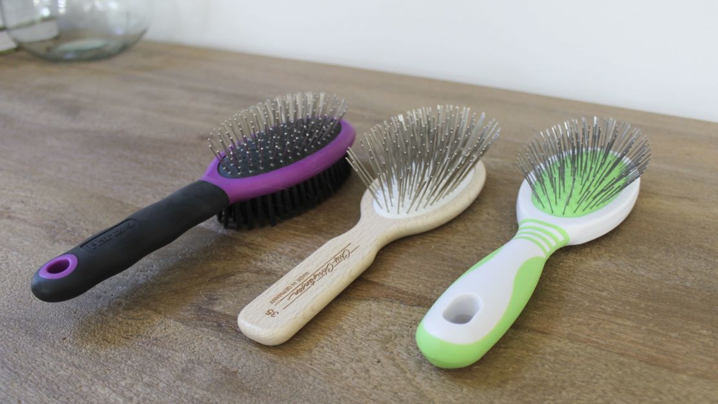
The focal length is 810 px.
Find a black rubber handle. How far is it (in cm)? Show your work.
Location: (126, 242)
Edge pixels: (34, 293), (221, 189)
Span in pixels = sqrt((221 - 34)**2 + (293 - 189)**2) = 214 px
Actual span ~ 11.5 cm
Depth = focal length * actual span / span in pixels = 810 * 11.5 / 214 = 43.5 cm
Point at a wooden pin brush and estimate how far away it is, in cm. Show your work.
Location: (391, 211)
Edge pixels: (255, 340), (477, 116)
Span in pixels = sqrt((477 - 255)**2 + (340 - 116)**2) = 315 px
Actual span ~ 19.3 cm
Depth = focal length * actual span / span in pixels = 810 * 19.3 / 315 = 49.6 cm
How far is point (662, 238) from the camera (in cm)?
48.8
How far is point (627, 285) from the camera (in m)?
0.452
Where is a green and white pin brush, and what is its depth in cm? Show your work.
Location: (548, 223)
Edge pixels: (431, 361), (627, 124)
Span in pixels = sqrt((627 - 431)**2 + (361 - 124)**2) = 308 px
Actual span ~ 18.1 cm
Depth = focal length * actual span / span in pixels = 810 * 18.1 / 308 = 47.6 cm
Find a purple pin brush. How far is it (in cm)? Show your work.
Location: (233, 187)
Edge pixels: (34, 293), (345, 121)
Span in pixels = sqrt((345 - 34)**2 + (293 - 121)**2) = 355 px
Actual span ~ 22.2 cm
Depth = focal length * actual span / span in pixels = 810 * 22.2 / 355 = 50.7 cm
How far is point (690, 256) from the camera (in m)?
0.473
